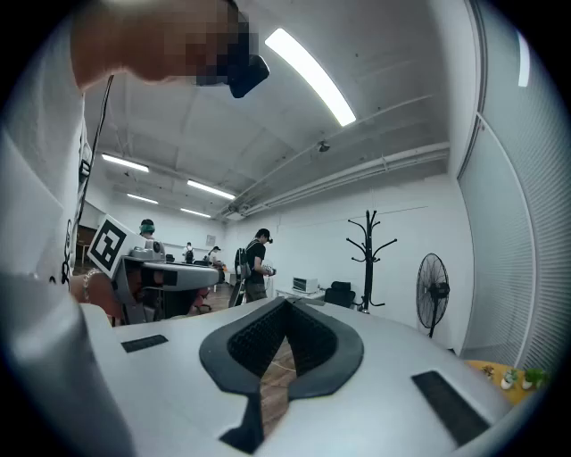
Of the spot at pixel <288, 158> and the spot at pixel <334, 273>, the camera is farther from the spot at pixel <288, 158>.
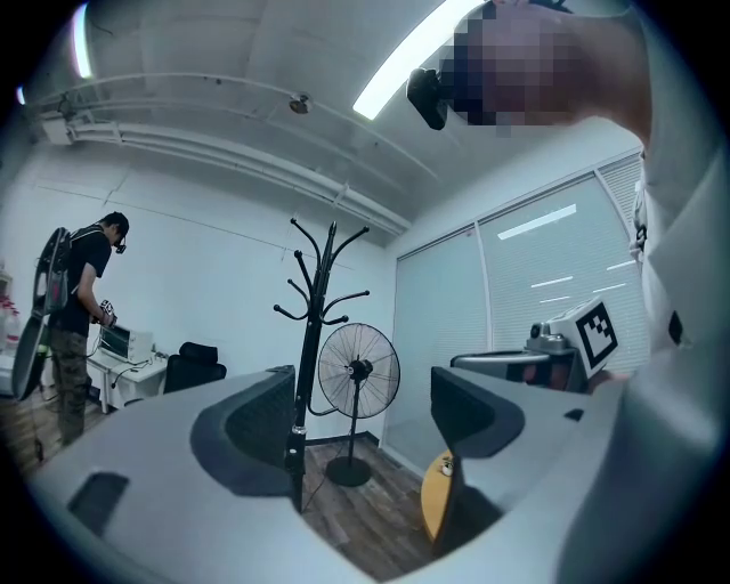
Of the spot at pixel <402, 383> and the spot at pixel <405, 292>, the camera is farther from the spot at pixel <405, 292>.
